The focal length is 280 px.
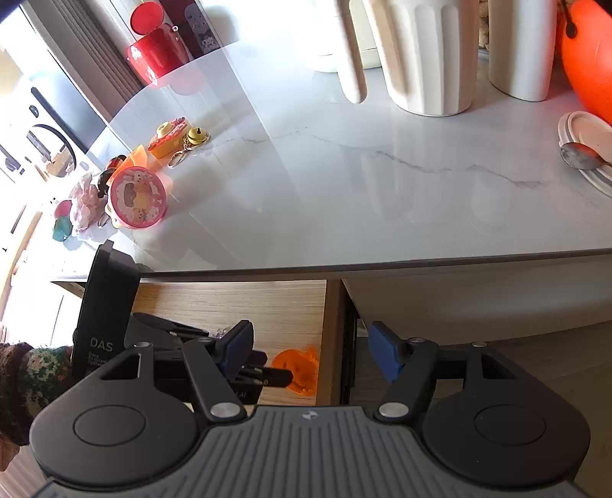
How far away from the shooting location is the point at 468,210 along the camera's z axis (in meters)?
0.131

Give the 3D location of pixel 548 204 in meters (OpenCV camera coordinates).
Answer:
(0.139, -0.036, 0.121)

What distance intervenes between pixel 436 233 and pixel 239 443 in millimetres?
123

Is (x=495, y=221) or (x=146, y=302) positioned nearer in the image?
(x=495, y=221)

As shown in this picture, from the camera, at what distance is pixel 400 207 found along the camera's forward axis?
0.141 metres

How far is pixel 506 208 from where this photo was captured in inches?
4.97

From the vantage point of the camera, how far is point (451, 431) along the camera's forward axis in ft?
0.152

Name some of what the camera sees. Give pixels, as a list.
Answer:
- round pink case (138,197)
- white marble worktop (344,172)

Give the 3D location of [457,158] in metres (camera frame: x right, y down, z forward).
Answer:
(0.088, -0.064, 0.147)

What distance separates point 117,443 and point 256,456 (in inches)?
1.13

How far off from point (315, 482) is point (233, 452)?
1.7cm

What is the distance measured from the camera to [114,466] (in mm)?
32

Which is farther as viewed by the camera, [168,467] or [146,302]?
[146,302]

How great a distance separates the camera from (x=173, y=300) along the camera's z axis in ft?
1.215

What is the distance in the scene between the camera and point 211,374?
0.072 metres

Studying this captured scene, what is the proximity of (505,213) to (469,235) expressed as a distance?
0.095 feet

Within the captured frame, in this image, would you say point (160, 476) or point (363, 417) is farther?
point (363, 417)

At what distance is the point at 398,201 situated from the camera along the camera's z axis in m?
0.144
